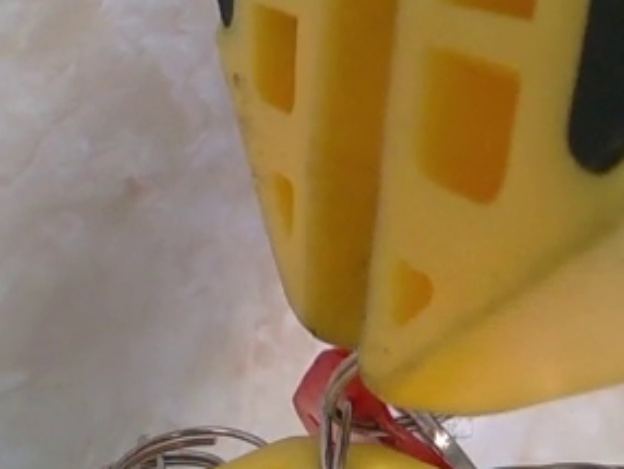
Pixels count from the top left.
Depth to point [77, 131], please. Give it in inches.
Close to 14.0 in.
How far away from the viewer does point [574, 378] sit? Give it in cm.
Depth: 6.8 cm.
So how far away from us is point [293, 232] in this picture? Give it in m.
0.085 m.
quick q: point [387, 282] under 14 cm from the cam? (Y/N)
Y.
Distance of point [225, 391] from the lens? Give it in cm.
27.8 cm.
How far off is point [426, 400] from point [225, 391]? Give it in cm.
21.1 cm
